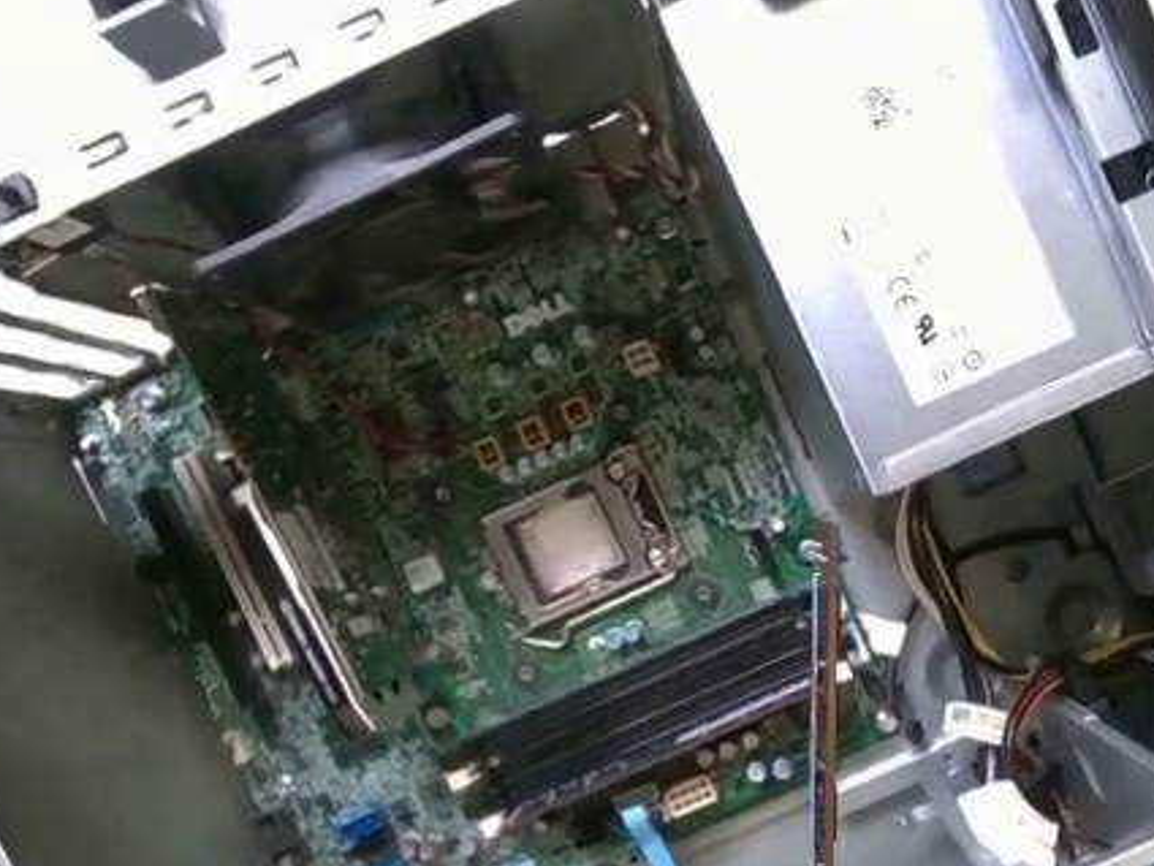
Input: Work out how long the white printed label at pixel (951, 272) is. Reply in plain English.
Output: In the real world, the longest dimension of the white printed label at pixel (951, 272) is about 7.5 cm.
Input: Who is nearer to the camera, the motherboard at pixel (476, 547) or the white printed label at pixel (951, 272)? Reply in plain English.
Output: Measured from the camera, the closer of the motherboard at pixel (476, 547) and the white printed label at pixel (951, 272) is the white printed label.
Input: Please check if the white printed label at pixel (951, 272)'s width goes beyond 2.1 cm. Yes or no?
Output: yes
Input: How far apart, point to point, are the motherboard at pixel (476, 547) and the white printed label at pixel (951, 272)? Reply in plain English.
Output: From the motherboard at pixel (476, 547) to the white printed label at pixel (951, 272) it is 22.1 cm.
